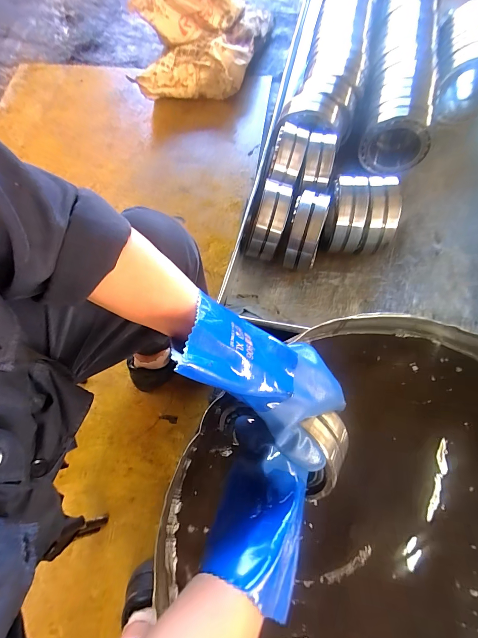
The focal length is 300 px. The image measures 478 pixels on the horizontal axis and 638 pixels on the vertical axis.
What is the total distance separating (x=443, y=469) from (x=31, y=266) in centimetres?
52.7

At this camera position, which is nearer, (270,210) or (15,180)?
(15,180)

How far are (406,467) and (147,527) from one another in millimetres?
538

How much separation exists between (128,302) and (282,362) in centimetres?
16.9

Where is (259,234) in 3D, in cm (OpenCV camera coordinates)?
(4.4, -17.7, 62.6)

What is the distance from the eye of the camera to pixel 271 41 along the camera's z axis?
1.13m

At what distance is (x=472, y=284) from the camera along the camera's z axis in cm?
67.9

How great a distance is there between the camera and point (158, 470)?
0.68 metres

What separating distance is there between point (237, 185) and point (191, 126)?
1.369 feet

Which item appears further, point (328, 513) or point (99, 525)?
point (99, 525)

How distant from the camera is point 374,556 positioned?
0.37m

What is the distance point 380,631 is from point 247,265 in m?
0.63

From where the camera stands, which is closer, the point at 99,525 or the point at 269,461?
the point at 269,461

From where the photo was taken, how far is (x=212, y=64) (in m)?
0.97

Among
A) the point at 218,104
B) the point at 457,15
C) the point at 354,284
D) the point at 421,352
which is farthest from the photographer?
the point at 218,104

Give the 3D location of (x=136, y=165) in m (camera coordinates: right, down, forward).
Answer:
(-0.354, -0.528, 1.027)

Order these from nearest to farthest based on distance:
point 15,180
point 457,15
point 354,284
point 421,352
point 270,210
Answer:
point 15,180 → point 421,352 → point 270,210 → point 354,284 → point 457,15

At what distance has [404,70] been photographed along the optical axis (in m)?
0.69

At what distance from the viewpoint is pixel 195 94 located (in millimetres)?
1063

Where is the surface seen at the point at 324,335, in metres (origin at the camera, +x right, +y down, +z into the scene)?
(0.135, 0.027, 0.469)

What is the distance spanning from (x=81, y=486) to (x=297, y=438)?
24.12 inches

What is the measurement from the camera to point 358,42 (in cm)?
74.5

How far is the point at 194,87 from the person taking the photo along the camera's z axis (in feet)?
3.40
